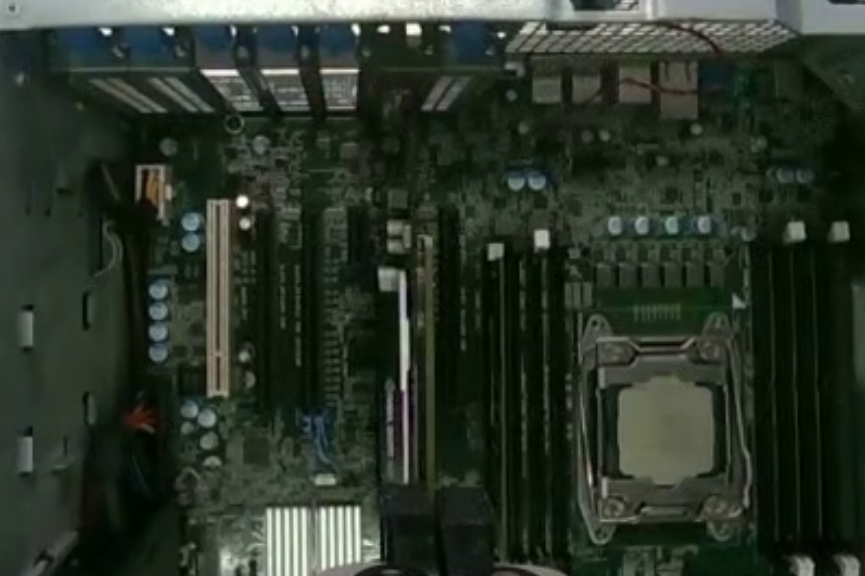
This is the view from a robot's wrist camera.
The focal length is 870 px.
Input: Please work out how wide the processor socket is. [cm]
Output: About 7.6 cm.
